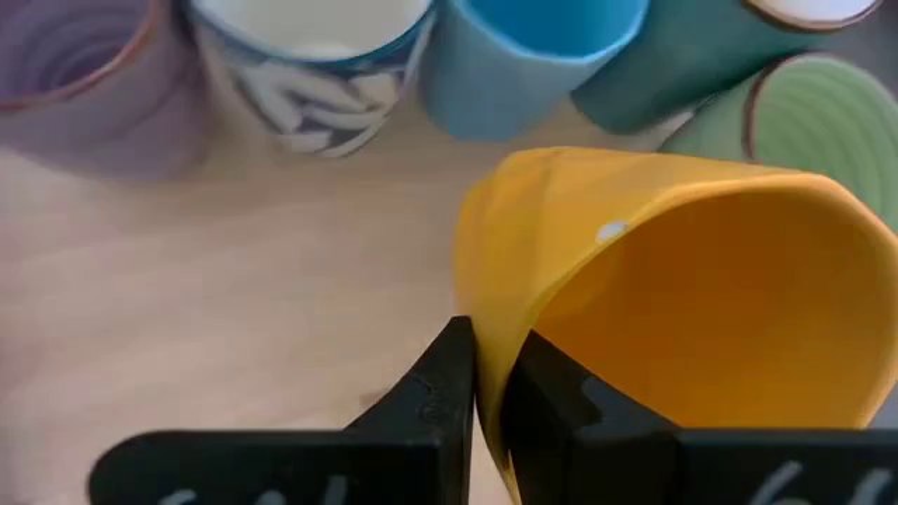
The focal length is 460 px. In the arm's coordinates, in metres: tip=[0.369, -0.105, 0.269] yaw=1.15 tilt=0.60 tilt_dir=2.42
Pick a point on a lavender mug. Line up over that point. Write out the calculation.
Lavender mug: at (101, 76)
Spot straight below the gripper: (489, 332)
Gap right in the image ≈ -0.103 m
Gap up in the image ≈ 0.069 m
Image right, in the arm's axes = (cos(yaw), sin(yaw)) = (cos(1.15), sin(1.15)) = (0.408, 0.913)
Image up, in the arm's axes = (-sin(yaw), cos(yaw)) = (-0.913, 0.408)
Move = gap right · image right + gap up · image up = -0.103 · (0.408, 0.913) + 0.069 · (-0.913, 0.408) = (-0.105, -0.066) m
New position = tip + move = (0.369, -0.105) + (-0.105, -0.066) = (0.264, -0.171) m
Distance to move = √((-0.105)² + (-0.066)²) = 0.124 m
Lined up to begin with (within 0.02 m)? 0.124 ≥ 0.02, so no
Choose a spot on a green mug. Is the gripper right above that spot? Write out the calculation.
Green mug: at (806, 118)
Spot straight below the gripper: (489, 332)
Gap right in the image ≈ 0.150 m
Gap up in the image ≈ 0.090 m
Image right, in the arm's axes = (cos(yaw), sin(yaw)) = (cos(1.15), sin(1.15)) = (0.408, 0.913)
Image up, in the arm's axes = (-sin(yaw), cos(yaw)) = (-0.913, 0.408)
Move = gap right · image right + gap up · image up = 0.150 · (0.408, 0.913) + 0.090 · (-0.913, 0.408) = (-0.021, 0.174) m
New position = tip + move = (0.369, -0.105) + (-0.021, 0.174) = (0.348, 0.069) m
Distance to move = √((-0.021)² + 0.174²) = 0.175 m
Lined up (within 0.02 m)? 0.175 ≥ 0.02, so no
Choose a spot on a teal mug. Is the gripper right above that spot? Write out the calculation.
Teal mug: at (709, 41)
Spot straight below the gripper: (489, 332)
Gap right in the image ≈ 0.113 m
Gap up in the image ≈ 0.125 m
Image right, in the arm's axes = (cos(yaw), sin(yaw)) = (cos(1.15), sin(1.15)) = (0.408, 0.913)
Image up, in the arm's axes = (-sin(yaw), cos(yaw)) = (-0.913, 0.408)
Move = gap right · image right + gap up · image up = 0.113 · (0.408, 0.913) + 0.125 · (-0.913, 0.408) = (-0.068, 0.154) m
New position = tip + move = (0.369, -0.105) + (-0.068, 0.154) = (0.301, 0.049) m
Distance to move = √((-0.068)² + 0.154²) = 0.168 m
Lined up (within 0.02 m)? 0.168 ≥ 0.02, so no
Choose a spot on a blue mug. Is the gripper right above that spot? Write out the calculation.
Blue mug: at (519, 49)
Spot straight below the gripper: (489, 332)
Gap right in the image ≈ 0.024 m
Gap up in the image ≈ 0.105 m
Image right, in the arm's axes = (cos(yaw), sin(yaw)) = (cos(1.15), sin(1.15)) = (0.408, 0.913)
Image up, in the arm's axes = (-sin(yaw), cos(yaw)) = (-0.913, 0.408)
Move = gap right · image right + gap up · image up = 0.024 · (0.408, 0.913) + 0.105 · (-0.913, 0.408) = (-0.086, 0.065) m
New position = tip + move = (0.369, -0.105) + (-0.086, 0.065) = (0.283, -0.040) m
Distance to move = √((-0.086)² + 0.065²) = 0.108 m
Lined up (within 0.02 m)? 0.108 ≥ 0.02, so no
